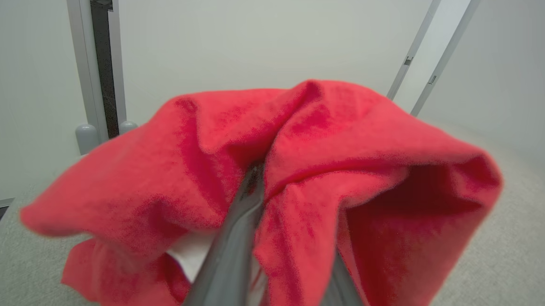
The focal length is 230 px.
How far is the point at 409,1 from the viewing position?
2.675ft

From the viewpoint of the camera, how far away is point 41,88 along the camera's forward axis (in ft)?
1.35

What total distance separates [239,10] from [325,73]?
0.38 m

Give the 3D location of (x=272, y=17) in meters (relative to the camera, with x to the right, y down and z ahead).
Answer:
(-0.001, -0.348, 0.588)

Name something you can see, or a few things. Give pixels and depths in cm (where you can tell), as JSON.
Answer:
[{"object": "clothing", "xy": [352, 142]}, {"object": "seat", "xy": [518, 269], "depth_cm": 20.6}]

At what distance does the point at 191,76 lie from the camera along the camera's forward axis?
55.9 cm

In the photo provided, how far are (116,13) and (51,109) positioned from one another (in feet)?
0.74

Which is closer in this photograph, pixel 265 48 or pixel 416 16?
pixel 265 48

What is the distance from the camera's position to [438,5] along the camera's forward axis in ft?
2.60

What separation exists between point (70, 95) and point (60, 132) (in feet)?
0.28

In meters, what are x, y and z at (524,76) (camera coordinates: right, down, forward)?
(0.765, -0.234, 0.646)

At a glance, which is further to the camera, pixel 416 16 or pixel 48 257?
pixel 416 16

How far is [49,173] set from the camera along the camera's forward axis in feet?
1.63

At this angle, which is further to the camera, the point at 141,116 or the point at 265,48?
the point at 265,48

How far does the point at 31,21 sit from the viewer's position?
0.36 meters

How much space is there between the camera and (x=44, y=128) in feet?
1.46

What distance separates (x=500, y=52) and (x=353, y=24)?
1.564ft

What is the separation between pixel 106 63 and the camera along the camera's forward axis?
0.45 meters
